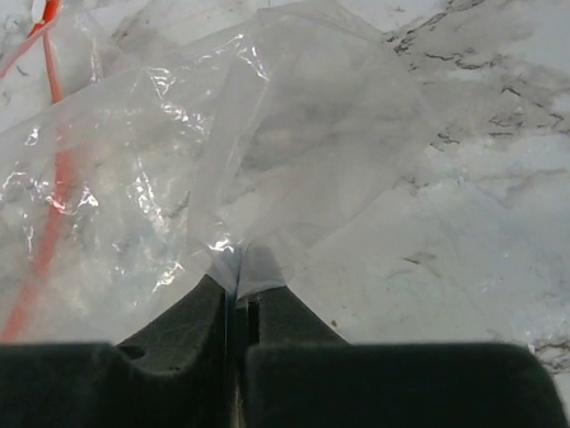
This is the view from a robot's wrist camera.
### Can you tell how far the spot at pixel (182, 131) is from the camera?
264mm

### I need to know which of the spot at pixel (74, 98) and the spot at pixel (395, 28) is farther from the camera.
The spot at pixel (74, 98)

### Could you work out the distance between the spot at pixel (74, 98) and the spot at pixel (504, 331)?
257mm

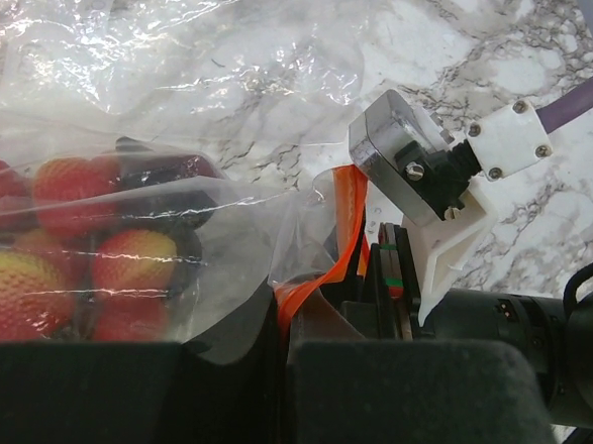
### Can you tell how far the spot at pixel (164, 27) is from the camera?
284mm

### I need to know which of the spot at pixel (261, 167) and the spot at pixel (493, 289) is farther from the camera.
The spot at pixel (493, 289)

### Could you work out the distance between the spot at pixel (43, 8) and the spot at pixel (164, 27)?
73mm

